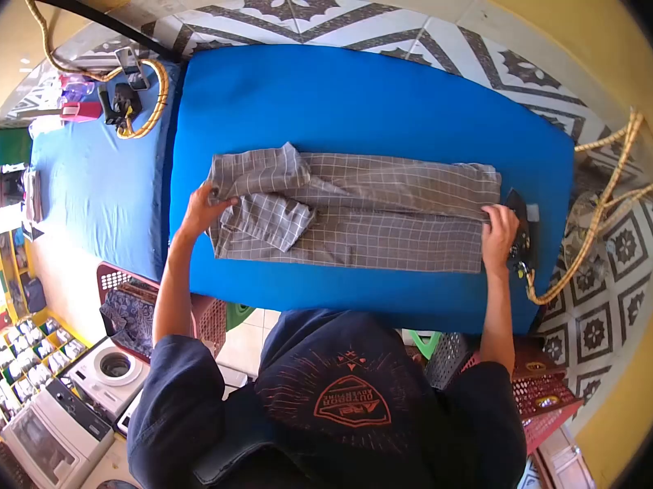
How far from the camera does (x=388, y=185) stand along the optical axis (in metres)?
0.465

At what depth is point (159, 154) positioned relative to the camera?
0.548 metres

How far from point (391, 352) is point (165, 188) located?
2.177 ft

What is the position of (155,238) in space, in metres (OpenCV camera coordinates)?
(-0.497, -0.013, 0.610)

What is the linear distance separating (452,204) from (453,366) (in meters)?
0.622

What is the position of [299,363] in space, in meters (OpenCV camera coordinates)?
(-0.031, 0.144, 0.280)

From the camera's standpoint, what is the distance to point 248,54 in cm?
47.4

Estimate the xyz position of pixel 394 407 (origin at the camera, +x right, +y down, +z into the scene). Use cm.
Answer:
(7.4, 17.4, 21.9)

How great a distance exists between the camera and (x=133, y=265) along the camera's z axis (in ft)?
2.073

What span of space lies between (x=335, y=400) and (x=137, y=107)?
83.9cm

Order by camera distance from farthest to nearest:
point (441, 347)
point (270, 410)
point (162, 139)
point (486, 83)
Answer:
point (441, 347) > point (162, 139) > point (486, 83) > point (270, 410)

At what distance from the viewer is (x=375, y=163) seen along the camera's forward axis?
0.505 metres

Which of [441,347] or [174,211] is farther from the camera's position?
[441,347]

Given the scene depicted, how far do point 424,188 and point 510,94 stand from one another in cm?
40.9

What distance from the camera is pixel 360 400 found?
231 mm

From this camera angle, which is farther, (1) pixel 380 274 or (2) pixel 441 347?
(2) pixel 441 347

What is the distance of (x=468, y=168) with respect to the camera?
1.548ft

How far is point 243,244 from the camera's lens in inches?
23.01

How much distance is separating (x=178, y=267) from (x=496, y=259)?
2.013 feet

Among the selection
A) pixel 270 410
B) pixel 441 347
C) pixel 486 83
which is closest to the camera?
pixel 270 410

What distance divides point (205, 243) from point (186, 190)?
149 mm

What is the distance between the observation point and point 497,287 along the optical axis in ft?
1.367

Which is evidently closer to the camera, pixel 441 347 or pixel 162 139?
pixel 162 139
